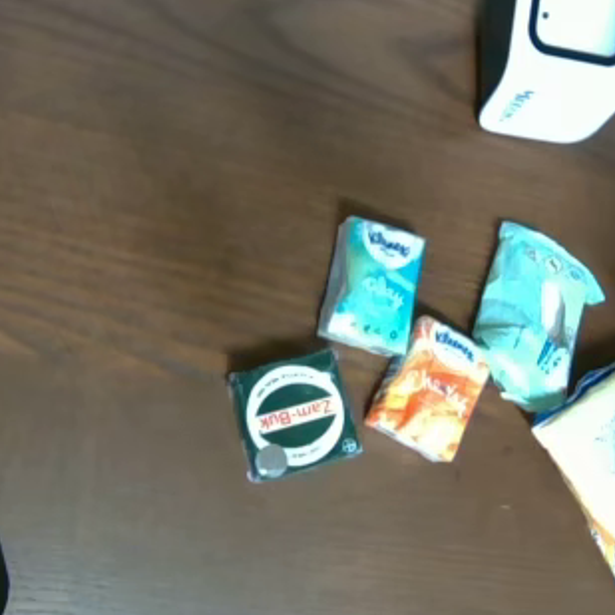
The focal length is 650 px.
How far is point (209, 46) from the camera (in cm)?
42.1
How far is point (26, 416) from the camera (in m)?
0.354
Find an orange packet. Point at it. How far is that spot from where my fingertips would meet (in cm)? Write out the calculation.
Where the fingertips would meet: pixel (306, 560), depth ≈ 9.5 cm
Orange packet: pixel (436, 379), depth ≈ 37.7 cm
Forward = object depth - fingertip depth = 37.7 - 9.5 = 28.2 cm
Right of the fingertips ≈ 7.3 cm
Down from the fingertips ≈ -0.6 cm
Distance = √(forward² + right² + down²) = √(28.2² + 7.3² + (-0.6)²) = 29.1 cm
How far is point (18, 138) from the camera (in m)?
0.382
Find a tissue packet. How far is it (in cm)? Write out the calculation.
Pixel: (375, 271)
Edge pixels: (360, 347), (386, 225)
Size in the image = √((386 - 360)² + (347 - 225)²) = 125 px
Actual size ≈ 7.6 cm
Depth = focal length · actual size / size in the image = 650 · 7.6 / 125 = 39.5 cm
